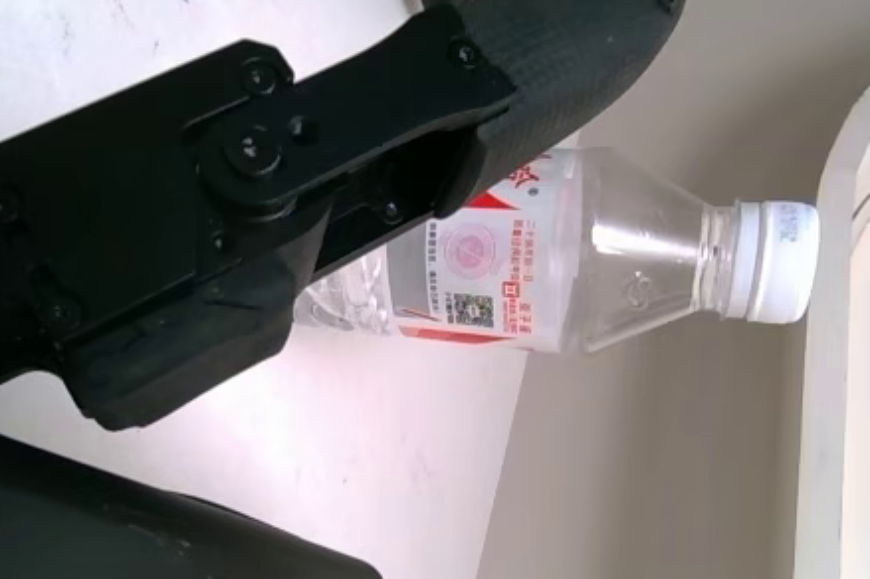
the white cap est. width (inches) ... 0.8
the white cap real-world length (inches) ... 1.2
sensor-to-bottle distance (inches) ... 7.9
